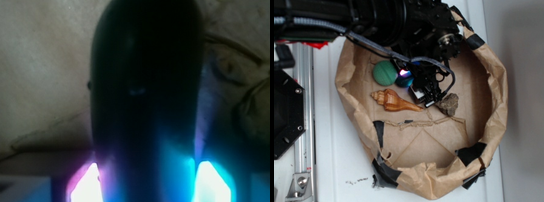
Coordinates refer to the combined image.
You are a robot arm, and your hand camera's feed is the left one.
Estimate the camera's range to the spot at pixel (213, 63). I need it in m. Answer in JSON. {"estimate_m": 0.060}
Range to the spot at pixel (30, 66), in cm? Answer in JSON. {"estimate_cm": 6.4}
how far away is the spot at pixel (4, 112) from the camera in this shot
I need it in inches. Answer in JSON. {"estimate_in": 2.7}
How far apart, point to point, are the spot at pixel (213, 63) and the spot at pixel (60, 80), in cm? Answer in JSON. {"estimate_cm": 4.9}
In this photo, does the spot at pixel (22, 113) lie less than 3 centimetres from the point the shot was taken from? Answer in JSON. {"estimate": false}
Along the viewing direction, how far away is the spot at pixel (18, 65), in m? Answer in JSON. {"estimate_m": 0.064}
